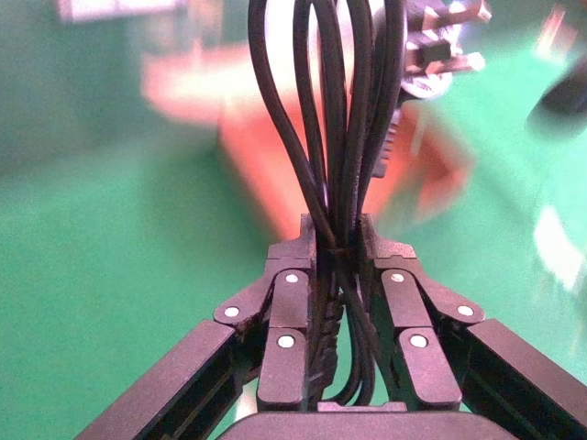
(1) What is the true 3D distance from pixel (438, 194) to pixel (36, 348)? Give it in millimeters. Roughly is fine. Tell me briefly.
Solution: Straight-line distance, pixel (438, 194) to pixel (36, 348): 510 mm.
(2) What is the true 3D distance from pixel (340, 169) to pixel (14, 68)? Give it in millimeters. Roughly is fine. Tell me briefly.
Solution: Straight-line distance, pixel (340, 169) to pixel (14, 68): 600 mm.
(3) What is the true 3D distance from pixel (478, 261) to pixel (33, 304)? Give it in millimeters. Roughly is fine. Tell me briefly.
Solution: Straight-line distance, pixel (478, 261) to pixel (33, 304): 524 mm.
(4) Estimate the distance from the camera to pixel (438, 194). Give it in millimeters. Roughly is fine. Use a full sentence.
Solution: The range from the camera to pixel (438, 194) is 557 mm.
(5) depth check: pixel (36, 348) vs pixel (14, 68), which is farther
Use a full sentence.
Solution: Between pixel (36, 348) and pixel (14, 68), the one lying at greater depth is pixel (14, 68).
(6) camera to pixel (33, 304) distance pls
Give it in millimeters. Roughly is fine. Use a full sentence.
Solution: As far as I can tell, pixel (33, 304) is 414 mm from the camera.
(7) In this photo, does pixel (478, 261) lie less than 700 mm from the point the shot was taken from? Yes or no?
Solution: Yes
